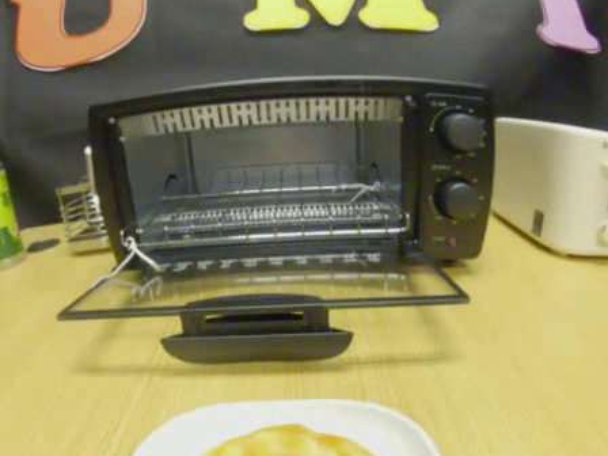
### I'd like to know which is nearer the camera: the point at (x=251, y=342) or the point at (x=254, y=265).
point at (x=251, y=342)

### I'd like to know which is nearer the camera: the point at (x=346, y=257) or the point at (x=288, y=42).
point at (x=346, y=257)

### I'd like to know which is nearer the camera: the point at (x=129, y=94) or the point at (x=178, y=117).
point at (x=178, y=117)

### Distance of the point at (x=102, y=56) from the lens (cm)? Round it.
68

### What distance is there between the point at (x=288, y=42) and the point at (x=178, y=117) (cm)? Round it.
46

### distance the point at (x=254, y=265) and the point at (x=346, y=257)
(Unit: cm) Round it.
8

